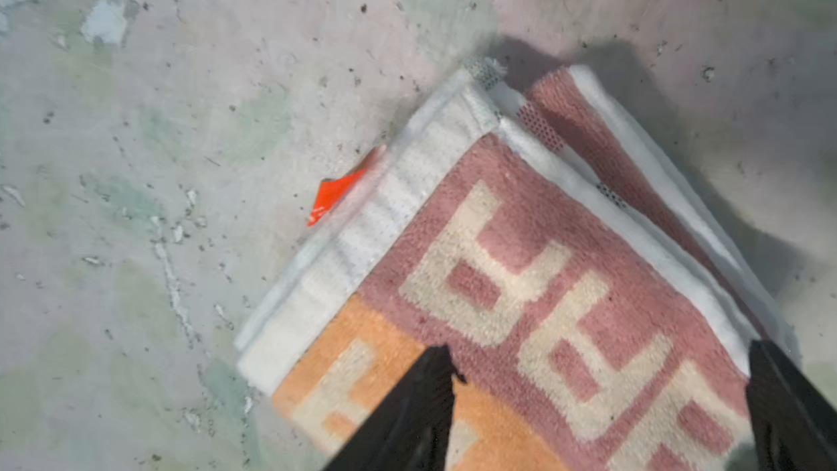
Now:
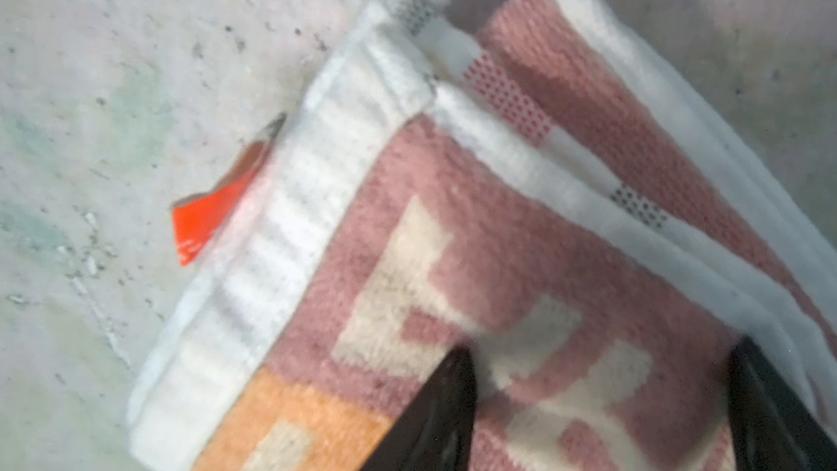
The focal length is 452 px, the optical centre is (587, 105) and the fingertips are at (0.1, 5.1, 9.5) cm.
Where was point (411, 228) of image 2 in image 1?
[473, 201]
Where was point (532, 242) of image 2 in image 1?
[548, 207]
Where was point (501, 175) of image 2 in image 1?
[534, 167]
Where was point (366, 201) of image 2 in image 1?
[449, 182]
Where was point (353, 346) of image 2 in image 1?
[414, 286]
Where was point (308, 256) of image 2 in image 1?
[403, 217]
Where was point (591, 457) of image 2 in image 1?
[571, 364]
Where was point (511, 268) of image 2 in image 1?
[535, 221]
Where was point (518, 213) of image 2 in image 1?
[542, 189]
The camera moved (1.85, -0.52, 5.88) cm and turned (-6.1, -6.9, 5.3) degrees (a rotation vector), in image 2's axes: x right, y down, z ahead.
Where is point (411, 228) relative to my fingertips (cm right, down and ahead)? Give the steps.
Match in image 1: (473, 201)
Lens distortion: small
Corrected for the turn = (473, 201) rotated by (6.1, 6.9, -5.3) degrees = (538, 157)
Parallax in x = 538 - 411 = 127 px
Pixels from centre = 538 - 587 = -49 px
Depth = (focal length · move right - pixels from centre · move ahead) / parallax = (452 · 1.85 - (-49) · 5.88) / 127 = (836.2 - (-288.12)) / 127 = 1124.32 / 127 = 8.9 cm
Right of the camera ≈ -3.4 cm
Down from the camera ≈ 2.2 cm
Offset = (right, down, depth) - fingertips = (-3.4, 2.2, 8.9) - (0.1, 5.1, 9.5) = (-3.5, -2.9, -0.6) cm
Is that point where the fingertips would close? no
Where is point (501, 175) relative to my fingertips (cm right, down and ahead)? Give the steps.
Match in image 1: (534, 167)
Lens distortion: small
Corrected for the turn = (534, 167) rotated by (6.1, 6.9, -5.3) degrees = (593, 120)
Parallax in x = 593 - 501 = 92 px
Pixels from centre = 593 - 587 = 6 px
Depth = (focal length · move right - pixels from centre · move ahead) / parallax = (452 · 1.85 - 6 · 5.88) / 92 = (836.2 - 35.28) / 92 = 800.92 / 92 = 8.7 cm
Right of the camera = (x - centre x) · depth / focal length = (501 - 587) · 8.7 / 452 = -1.7 cm
Down from the camera = (y - centre y) · depth / focal length = (175 - 105) · 8.7 / 452 = 1.3 cm
Offset = (right, down, depth) - fingertips = (-1.7, 1.3, 8.7) - (0.1, 5.1, 9.5) = (-1.8, -3.8, -0.8) cm
Is that point where the fingertips would close? no
